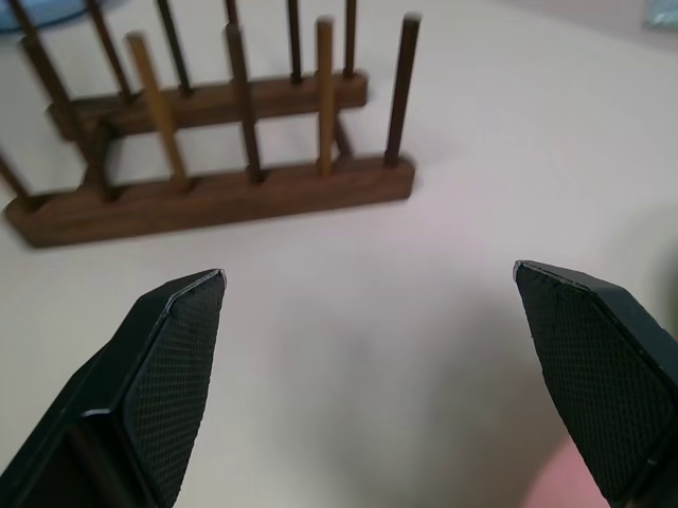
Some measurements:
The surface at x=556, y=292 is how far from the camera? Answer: 85mm
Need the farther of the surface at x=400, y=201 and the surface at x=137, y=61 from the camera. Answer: The surface at x=400, y=201
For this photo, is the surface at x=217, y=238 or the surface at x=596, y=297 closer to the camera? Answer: The surface at x=596, y=297
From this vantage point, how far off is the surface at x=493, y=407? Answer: 161mm
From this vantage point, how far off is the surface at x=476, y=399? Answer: 163mm
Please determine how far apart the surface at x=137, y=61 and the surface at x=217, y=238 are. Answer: 92mm
